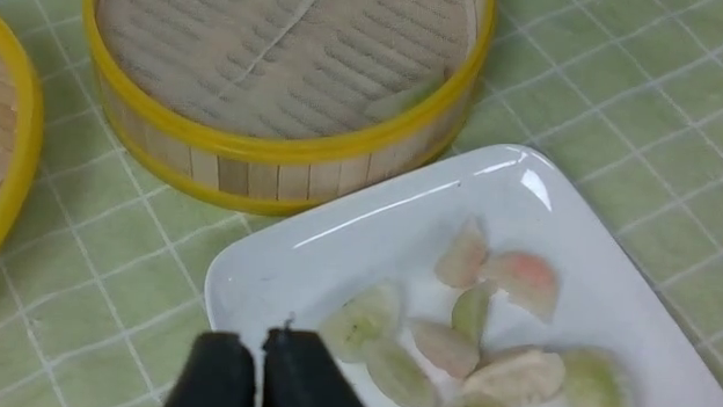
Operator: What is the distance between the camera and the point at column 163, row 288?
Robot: About 0.607 meters
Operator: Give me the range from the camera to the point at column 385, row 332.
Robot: About 0.585 meters
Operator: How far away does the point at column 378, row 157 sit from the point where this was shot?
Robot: About 0.614 meters
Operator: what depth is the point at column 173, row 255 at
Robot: About 0.618 meters
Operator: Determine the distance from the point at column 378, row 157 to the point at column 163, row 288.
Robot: About 0.147 meters
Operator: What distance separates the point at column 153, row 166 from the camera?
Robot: About 0.635 meters
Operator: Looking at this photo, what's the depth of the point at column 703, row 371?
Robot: About 0.589 meters
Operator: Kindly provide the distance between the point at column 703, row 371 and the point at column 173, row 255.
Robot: About 0.298 meters
